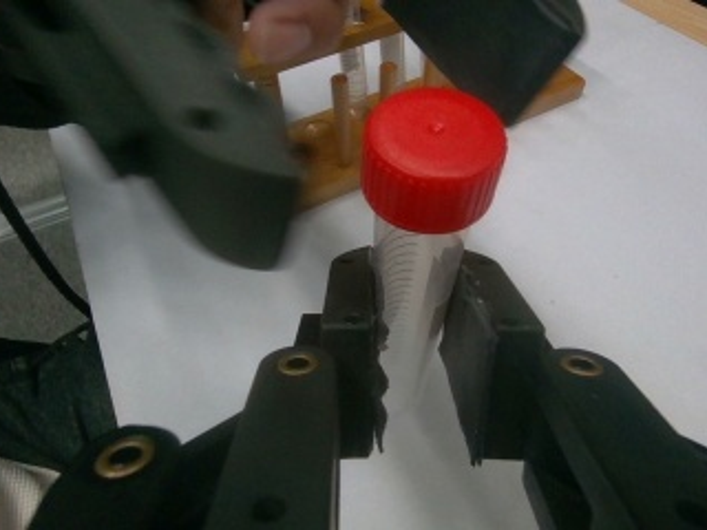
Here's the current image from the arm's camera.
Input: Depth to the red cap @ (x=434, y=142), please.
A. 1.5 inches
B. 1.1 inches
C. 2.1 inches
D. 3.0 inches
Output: C
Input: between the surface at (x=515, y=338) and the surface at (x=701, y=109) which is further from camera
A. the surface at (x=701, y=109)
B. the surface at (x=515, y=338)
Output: A
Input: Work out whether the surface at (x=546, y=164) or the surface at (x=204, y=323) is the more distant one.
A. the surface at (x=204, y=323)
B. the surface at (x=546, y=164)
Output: B
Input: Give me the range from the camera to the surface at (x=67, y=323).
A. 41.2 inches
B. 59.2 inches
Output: A
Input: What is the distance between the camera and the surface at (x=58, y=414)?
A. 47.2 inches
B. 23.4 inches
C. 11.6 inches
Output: C
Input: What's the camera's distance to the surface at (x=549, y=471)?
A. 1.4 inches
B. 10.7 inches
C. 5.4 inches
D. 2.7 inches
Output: D
